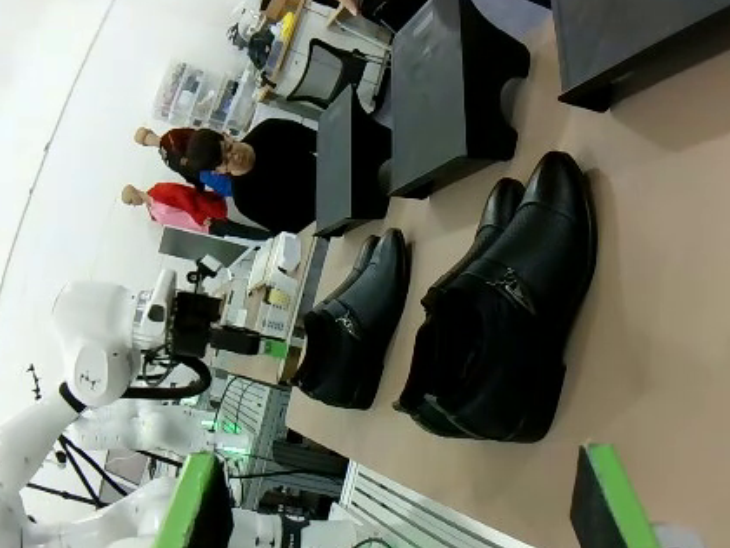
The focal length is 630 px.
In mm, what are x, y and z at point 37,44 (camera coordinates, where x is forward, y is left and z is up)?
(4670, 2825, 1989)

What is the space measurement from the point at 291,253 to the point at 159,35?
12.809ft

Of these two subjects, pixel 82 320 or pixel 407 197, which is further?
pixel 407 197

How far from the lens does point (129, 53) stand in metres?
5.126

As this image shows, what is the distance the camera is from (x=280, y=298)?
2330 millimetres

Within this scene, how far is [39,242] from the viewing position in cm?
452.0

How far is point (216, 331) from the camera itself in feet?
2.898

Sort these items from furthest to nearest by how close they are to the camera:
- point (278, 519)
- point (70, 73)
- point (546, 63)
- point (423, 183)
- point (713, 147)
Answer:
point (70, 73) → point (278, 519) → point (423, 183) → point (546, 63) → point (713, 147)

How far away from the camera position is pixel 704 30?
37.6 centimetres

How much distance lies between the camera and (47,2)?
473.4 cm

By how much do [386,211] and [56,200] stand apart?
4.393 m

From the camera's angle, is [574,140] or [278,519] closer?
[574,140]

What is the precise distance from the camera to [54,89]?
4.724 meters

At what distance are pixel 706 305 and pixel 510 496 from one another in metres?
0.248

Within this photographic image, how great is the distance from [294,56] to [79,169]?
1987mm

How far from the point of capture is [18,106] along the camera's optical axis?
4.549 metres

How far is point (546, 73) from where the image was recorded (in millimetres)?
695

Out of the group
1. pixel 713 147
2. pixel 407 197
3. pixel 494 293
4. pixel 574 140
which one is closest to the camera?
pixel 713 147

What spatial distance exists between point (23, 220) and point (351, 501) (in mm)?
4351

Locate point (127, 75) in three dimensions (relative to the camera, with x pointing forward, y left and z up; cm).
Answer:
(509.8, 209.3, 175.3)

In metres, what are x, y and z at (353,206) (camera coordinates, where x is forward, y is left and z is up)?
(1.061, 0.019, 0.115)

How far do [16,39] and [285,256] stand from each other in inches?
156.78

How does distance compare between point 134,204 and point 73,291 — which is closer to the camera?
point 73,291
